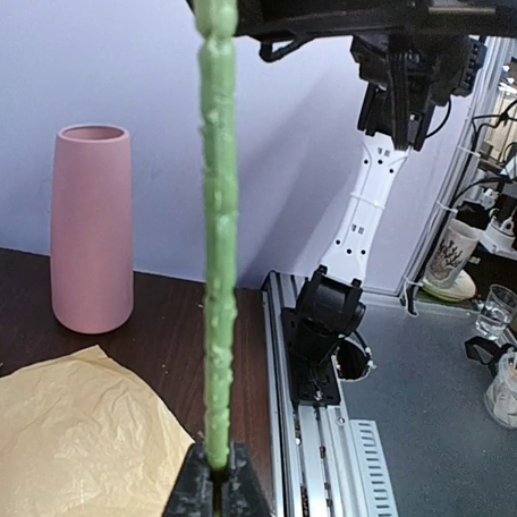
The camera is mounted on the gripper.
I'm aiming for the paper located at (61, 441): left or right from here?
Pretty sure it's left.
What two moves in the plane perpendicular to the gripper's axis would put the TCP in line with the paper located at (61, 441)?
Shift 0.165 metres to the left and 0.231 metres down.
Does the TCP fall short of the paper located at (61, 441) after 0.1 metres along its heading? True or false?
true
